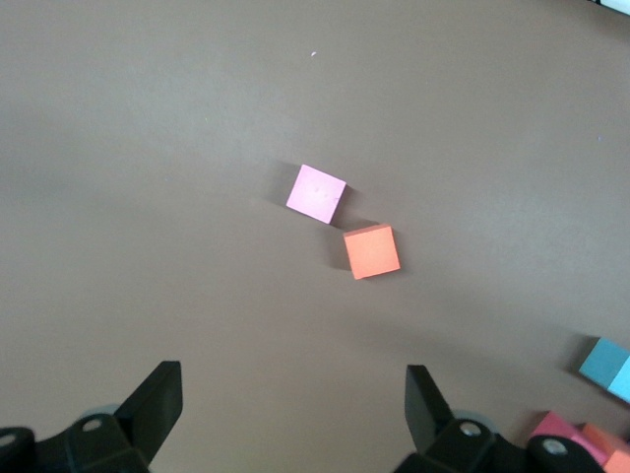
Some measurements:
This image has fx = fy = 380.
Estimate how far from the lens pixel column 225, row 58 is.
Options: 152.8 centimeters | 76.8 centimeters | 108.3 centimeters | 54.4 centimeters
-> 54.4 centimeters
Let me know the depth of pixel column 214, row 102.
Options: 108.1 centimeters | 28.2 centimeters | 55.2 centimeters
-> 55.2 centimeters
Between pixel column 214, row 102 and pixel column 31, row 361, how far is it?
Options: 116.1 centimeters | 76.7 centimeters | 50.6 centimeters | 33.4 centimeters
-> 50.6 centimeters
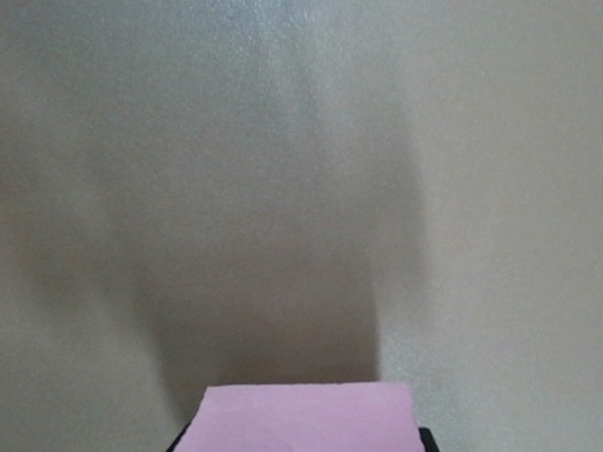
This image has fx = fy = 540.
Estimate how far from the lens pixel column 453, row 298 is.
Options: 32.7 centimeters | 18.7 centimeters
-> 18.7 centimeters
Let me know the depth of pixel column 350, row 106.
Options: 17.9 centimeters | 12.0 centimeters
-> 17.9 centimeters
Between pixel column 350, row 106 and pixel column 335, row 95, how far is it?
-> 0.6 centimeters
